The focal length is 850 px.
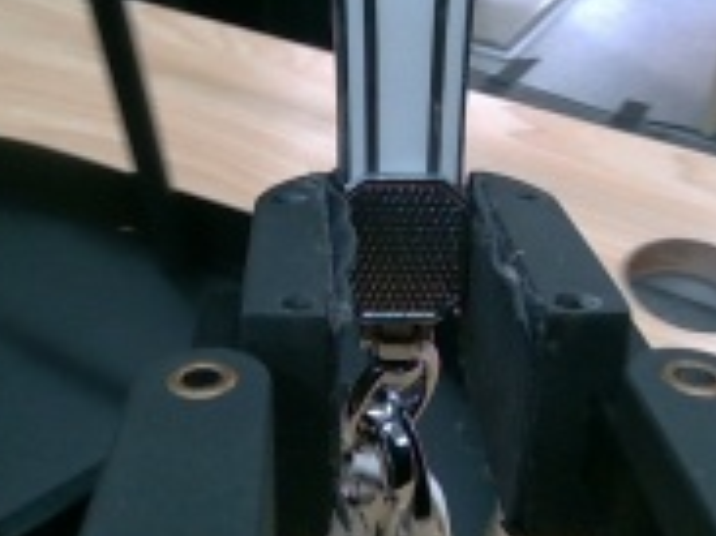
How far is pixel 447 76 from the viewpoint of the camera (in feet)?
0.305

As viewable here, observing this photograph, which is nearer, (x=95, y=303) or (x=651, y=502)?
(x=651, y=502)

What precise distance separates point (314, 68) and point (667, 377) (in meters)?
0.383

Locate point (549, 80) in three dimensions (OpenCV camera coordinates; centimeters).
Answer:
(38.0, -37.6, 168.3)

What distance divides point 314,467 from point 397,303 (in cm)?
3.0

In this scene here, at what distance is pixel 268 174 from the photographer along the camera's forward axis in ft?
1.214

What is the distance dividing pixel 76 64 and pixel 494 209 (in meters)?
0.404

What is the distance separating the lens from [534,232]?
0.295 feet

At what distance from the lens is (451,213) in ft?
0.330

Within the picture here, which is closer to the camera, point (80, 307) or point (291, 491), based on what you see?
point (291, 491)

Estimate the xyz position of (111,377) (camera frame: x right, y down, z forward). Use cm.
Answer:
(-8.1, 3.5, 28.0)

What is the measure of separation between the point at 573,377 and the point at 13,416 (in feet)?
0.764

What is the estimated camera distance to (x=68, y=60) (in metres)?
0.451

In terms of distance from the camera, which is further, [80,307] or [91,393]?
[80,307]

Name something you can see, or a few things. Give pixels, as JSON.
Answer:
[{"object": "shiny metal clasp", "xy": [377, 518]}]

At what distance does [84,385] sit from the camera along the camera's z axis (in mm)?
277

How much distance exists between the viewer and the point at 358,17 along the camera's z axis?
0.090 metres

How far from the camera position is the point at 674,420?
6.8 cm
